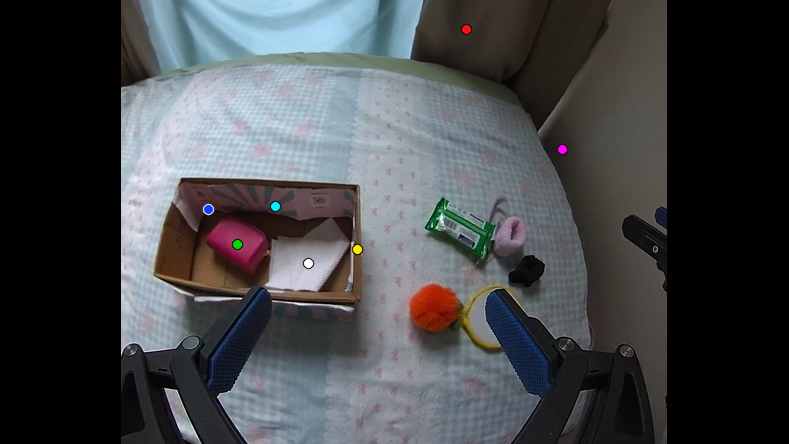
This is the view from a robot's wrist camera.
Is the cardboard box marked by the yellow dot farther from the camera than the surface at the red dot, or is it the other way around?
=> The surface at the red dot.
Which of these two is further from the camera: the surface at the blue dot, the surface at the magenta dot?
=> The surface at the magenta dot.
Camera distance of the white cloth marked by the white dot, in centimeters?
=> About 37.7 cm.
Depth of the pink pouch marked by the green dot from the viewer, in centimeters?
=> About 34.0 cm.
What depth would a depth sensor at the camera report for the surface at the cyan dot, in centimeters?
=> About 38.7 cm.
